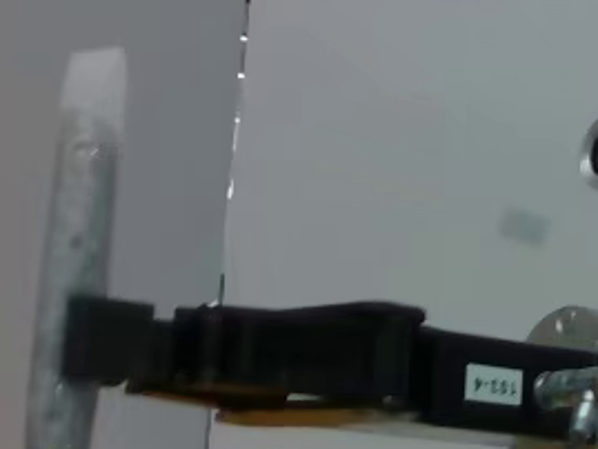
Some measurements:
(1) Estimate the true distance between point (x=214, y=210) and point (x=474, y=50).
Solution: I'd say 20.1 cm.
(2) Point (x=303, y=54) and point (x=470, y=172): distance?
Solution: Straight line: 13.5 cm.
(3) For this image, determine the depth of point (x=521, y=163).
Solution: Roughly 89.0 cm from the viewpoint.
